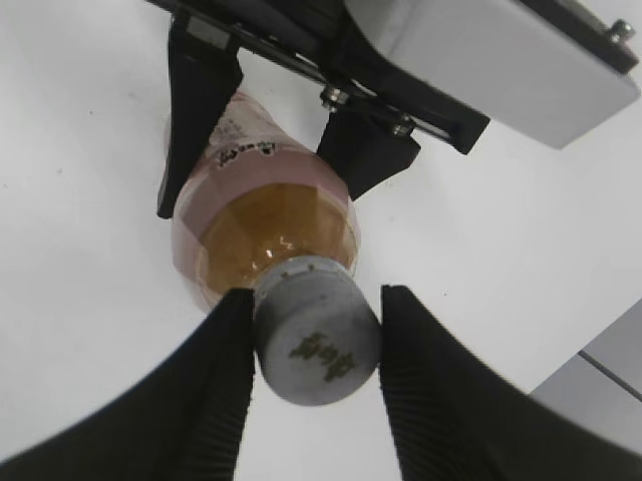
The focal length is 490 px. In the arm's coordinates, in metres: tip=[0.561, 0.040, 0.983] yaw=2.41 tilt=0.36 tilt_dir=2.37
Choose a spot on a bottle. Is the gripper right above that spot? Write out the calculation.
Bottle: at (272, 214)
Spot straight below the gripper: (318, 325)
Gap right in the image ≈ -0.005 m
Gap up in the image ≈ 0.020 m
Image right, in the arm's axes = (cos(yaw), sin(yaw)) = (cos(2.41), sin(2.41)) = (-0.744, 0.668)
Image up, in the arm's axes = (-sin(yaw), cos(yaw)) = (-0.668, -0.744)
Move = gap right * image right + gap up * image up = -0.005 * (-0.744, 0.668) + 0.020 * (-0.668, -0.744) = (-0.010, -0.018) m
Goal = tip + move = (0.561, 0.040) + (-0.010, -0.018) = (0.551, 0.022) m
Distance to move = sqrt((-0.010)^2 + (-0.018)^2) = 0.021 m
Lined up (within 0.02 m)? 0.021 >= 0.02, so no
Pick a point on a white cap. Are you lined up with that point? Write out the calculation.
White cap: at (318, 346)
Spot straight below the gripper: (318, 325)
Gap right in the image ≈ -0.005 m
Gap up in the image ≈ 0.005 m (measured parallel to the ground, though from here the point appears below the landing spot)
Image right, in the arm's axes = (cos(yaw), sin(yaw)) = (cos(2.41), sin(2.41)) = (-0.744, 0.668)
Image up, in the arm's axes = (-sin(yaw), cos(yaw)) = (-0.668, -0.744)
Move = gap right * image right + gap up * image up = -0.005 * (-0.744, 0.668) + 0.005 * (-0.668, -0.744) = (0.000, -0.007) m
Goal = tip + move = (0.561, 0.040) + (0.000, -0.007) = (0.561, 0.033) m
Distance to move = sqrt(0.000^2 + (-0.007)^2) = 0.007 m
Lined up (within 0.02 m)? 0.007 < 0.02, so yes
